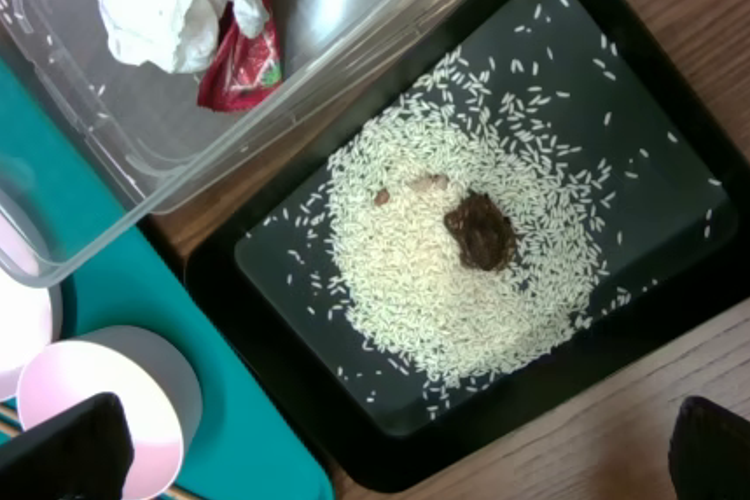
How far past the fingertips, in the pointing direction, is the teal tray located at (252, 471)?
The teal tray located at (252, 471) is 8.7 inches ahead.

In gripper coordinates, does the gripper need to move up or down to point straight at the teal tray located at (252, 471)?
For pointing at the teal tray located at (252, 471), the required vertical shift in the gripper frame is down.

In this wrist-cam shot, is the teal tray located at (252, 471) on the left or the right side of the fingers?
Pretty sure it's left.

